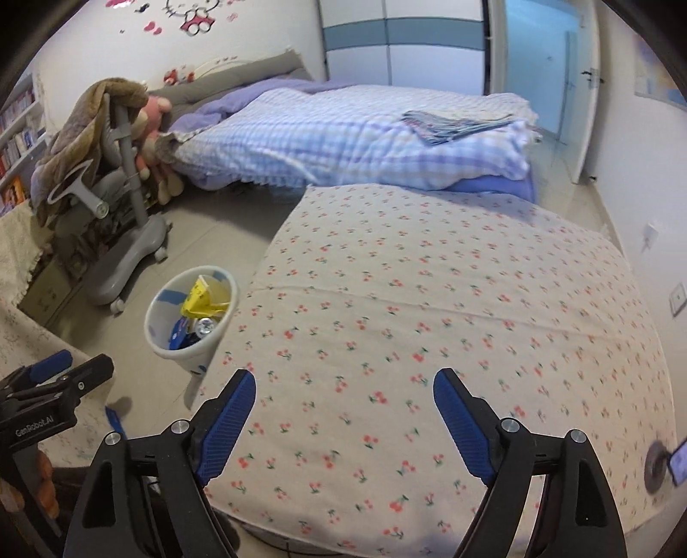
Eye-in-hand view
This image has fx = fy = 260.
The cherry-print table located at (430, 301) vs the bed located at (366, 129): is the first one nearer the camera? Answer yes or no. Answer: Yes.
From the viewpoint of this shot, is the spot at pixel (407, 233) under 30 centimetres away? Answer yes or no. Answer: No.
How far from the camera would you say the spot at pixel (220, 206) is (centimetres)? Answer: 122 centimetres.
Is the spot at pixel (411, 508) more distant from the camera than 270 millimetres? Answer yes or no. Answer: No.
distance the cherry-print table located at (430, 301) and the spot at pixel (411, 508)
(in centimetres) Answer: 24 centimetres.
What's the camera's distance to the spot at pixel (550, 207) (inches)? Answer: 42 inches.
